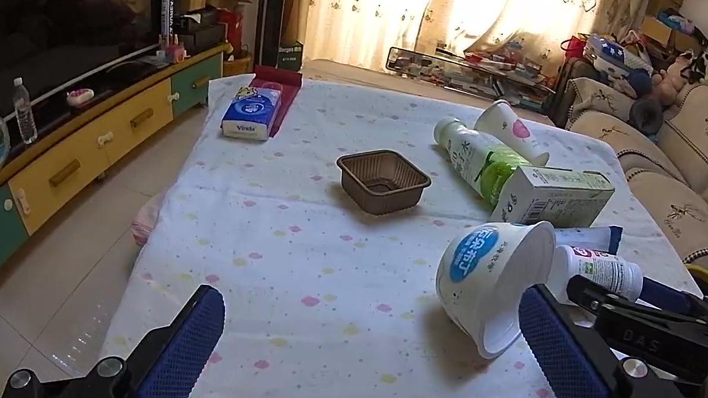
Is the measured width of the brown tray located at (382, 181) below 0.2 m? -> yes
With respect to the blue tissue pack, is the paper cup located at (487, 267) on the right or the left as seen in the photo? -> right
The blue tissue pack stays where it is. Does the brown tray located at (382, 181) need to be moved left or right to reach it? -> left
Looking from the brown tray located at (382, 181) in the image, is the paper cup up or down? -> down
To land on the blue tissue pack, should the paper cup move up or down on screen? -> up
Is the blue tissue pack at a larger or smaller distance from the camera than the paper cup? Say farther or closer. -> farther
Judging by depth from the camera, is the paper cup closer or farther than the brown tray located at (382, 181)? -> closer
